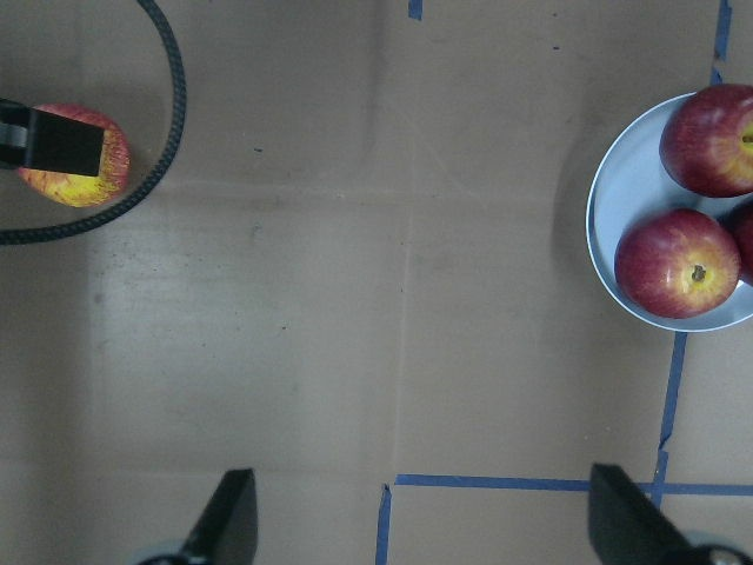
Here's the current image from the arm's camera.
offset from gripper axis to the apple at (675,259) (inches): right: 7.4, up: 2.1
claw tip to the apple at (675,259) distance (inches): 11.5
